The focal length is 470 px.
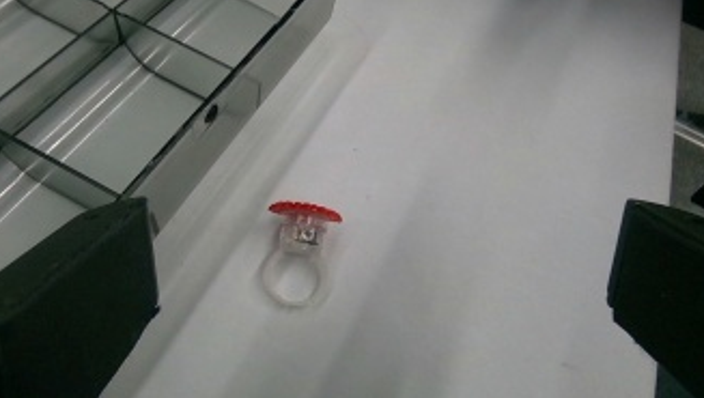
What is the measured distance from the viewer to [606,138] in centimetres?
21.9

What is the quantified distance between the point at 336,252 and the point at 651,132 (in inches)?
6.70

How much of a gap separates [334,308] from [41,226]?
97mm

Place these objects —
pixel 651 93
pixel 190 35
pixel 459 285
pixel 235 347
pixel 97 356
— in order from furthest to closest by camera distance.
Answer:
pixel 651 93, pixel 190 35, pixel 459 285, pixel 235 347, pixel 97 356

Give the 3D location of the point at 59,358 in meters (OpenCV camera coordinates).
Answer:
(-0.038, 0.021, 0.060)

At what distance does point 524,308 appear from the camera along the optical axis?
6.67 inches

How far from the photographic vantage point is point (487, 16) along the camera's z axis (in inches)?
9.60

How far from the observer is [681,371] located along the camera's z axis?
0.073m

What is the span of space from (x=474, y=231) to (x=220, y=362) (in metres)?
0.102

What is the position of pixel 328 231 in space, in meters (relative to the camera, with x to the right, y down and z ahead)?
(-0.009, 0.011, 0.168)

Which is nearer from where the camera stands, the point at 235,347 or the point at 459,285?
the point at 235,347

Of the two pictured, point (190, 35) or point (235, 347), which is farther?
point (190, 35)

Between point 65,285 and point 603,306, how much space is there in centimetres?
17.7

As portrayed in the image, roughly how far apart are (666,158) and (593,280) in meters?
0.085

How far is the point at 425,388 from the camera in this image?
0.150m

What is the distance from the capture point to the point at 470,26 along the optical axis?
237mm

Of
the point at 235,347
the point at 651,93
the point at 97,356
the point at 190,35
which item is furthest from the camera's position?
the point at 651,93

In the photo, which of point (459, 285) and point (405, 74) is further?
point (405, 74)

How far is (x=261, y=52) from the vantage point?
0.474 feet

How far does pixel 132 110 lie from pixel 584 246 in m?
0.183

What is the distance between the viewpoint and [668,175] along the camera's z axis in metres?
0.215

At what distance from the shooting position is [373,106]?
199 millimetres

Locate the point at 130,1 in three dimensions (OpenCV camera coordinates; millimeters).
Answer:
(-83, -74, 169)
